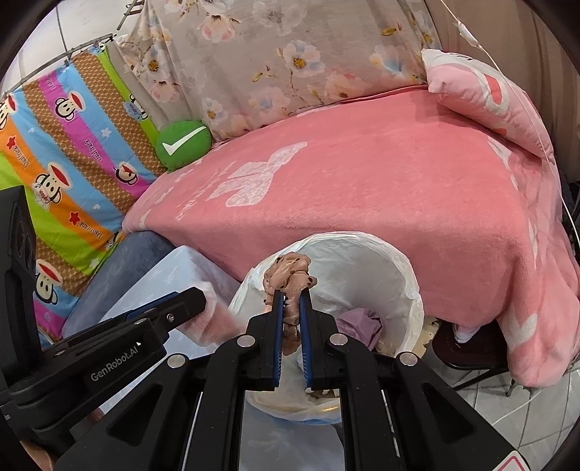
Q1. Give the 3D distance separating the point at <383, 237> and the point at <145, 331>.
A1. ~28.5cm.

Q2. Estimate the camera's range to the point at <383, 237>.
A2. ~28.7cm.

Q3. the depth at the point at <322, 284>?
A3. ~38.8cm.

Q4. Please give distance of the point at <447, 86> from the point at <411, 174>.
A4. ~25.2cm.

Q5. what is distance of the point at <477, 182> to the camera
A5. ~23.9cm.

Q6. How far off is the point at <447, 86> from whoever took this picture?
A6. ~29.0cm.

